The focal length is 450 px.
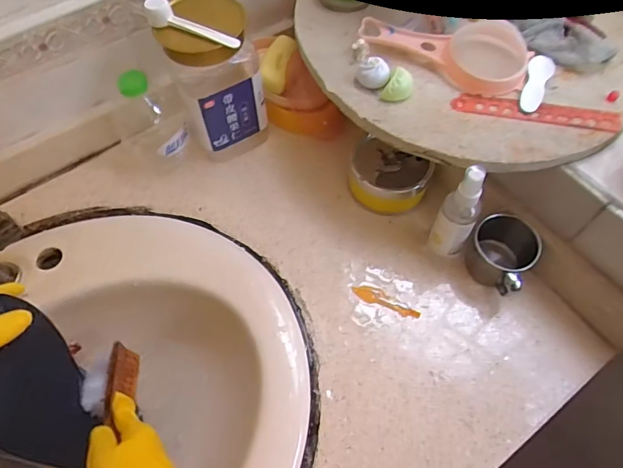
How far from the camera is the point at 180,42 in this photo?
18.74 inches

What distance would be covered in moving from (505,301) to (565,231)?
9.8 centimetres

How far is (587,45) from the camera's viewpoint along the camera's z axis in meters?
0.470

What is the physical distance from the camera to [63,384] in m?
0.443

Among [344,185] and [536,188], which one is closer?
[536,188]

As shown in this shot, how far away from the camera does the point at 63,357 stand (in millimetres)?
448

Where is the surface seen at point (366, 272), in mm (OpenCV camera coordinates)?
(64, 45, 521)

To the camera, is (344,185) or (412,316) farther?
(344,185)

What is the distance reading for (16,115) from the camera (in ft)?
1.782

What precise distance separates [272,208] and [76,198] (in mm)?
256

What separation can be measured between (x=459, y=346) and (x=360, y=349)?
0.106 m

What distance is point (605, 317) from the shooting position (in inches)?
18.41

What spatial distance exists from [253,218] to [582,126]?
1.211ft

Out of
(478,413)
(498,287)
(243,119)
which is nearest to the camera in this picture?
(478,413)

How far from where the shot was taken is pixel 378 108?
0.450 m

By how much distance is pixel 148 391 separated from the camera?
1.846 ft

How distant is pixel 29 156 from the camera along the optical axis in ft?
1.864

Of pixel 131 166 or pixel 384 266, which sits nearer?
pixel 384 266

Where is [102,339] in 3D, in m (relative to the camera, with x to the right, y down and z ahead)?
(-0.266, 0.134, 0.568)

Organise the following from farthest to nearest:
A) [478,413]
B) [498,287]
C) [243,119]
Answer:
[243,119] > [498,287] > [478,413]

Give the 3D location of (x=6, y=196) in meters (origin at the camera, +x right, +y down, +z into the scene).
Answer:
(-0.395, -0.049, 0.578)

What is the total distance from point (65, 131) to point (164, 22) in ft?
0.691

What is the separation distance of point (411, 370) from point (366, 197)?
0.207 m
